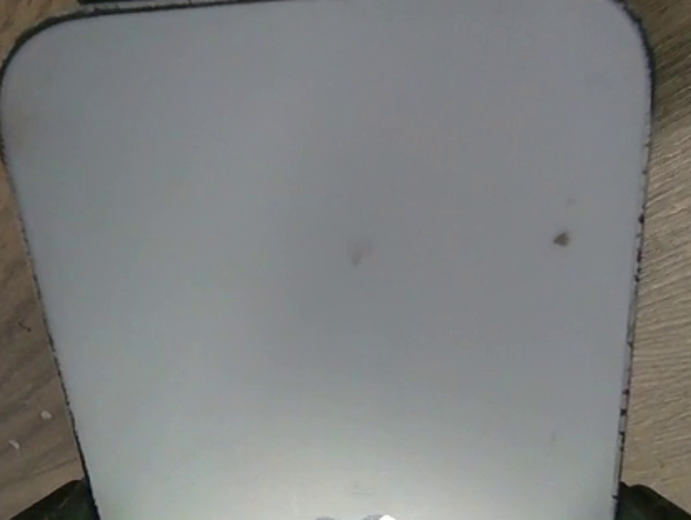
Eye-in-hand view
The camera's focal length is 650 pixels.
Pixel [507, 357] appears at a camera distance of 8.0 centimeters.
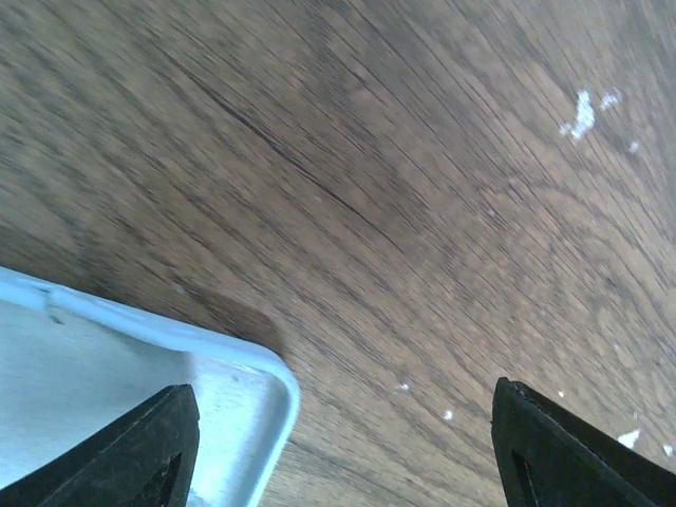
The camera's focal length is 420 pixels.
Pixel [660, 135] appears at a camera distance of 16.5 centimeters.
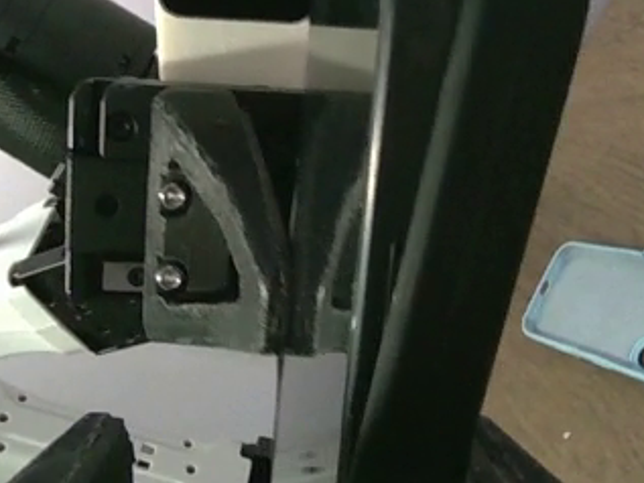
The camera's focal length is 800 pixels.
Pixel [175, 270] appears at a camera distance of 19.3 centimeters.
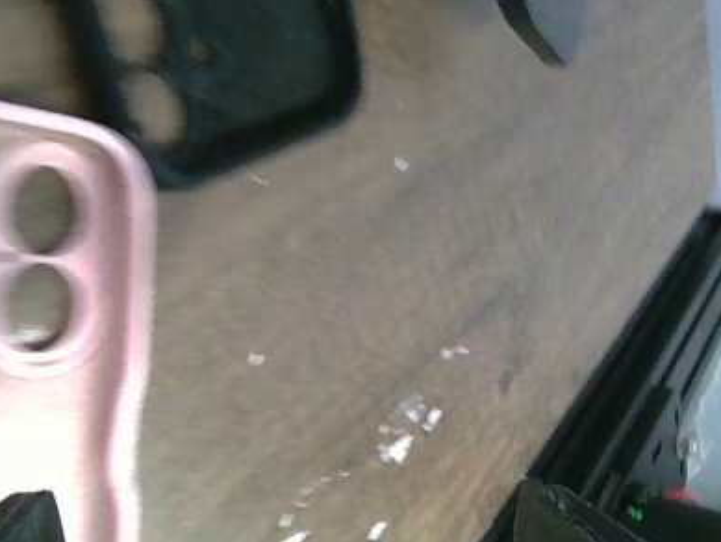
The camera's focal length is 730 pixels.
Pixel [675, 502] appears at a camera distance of 35.7 centimeters.
